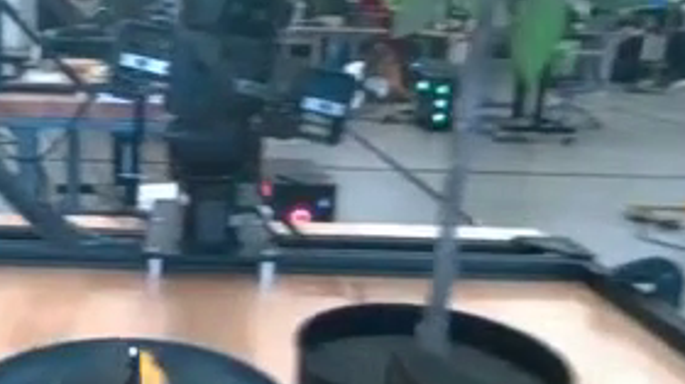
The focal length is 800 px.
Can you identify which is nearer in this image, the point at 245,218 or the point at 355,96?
the point at 355,96

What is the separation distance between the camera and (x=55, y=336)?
580 millimetres

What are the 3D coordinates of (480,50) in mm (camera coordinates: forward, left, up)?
(346, -53, 56)

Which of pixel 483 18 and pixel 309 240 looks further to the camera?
pixel 309 240

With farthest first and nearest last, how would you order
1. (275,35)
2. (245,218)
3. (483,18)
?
(245,218) → (275,35) → (483,18)

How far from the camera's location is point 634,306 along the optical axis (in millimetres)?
752

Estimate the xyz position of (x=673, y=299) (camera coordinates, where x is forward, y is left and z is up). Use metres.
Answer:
(0.790, -0.293, -0.100)

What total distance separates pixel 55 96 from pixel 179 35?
158.3 cm

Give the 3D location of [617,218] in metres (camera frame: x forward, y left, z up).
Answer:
(4.211, -1.296, -0.142)

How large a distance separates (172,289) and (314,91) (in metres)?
0.219

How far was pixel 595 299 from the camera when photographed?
0.790m

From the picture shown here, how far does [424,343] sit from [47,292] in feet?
1.396

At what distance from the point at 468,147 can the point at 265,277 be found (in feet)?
1.404

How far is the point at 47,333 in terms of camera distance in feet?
1.914

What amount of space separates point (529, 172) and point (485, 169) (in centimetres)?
26.6

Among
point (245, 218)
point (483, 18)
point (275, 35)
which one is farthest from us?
point (245, 218)

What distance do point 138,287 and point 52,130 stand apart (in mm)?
1485

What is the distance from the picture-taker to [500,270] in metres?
0.824

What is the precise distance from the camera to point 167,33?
0.598 meters

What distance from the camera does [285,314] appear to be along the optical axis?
676 millimetres

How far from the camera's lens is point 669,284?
79.1 cm

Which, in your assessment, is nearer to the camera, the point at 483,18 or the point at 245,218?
the point at 483,18

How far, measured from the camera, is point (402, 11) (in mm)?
401
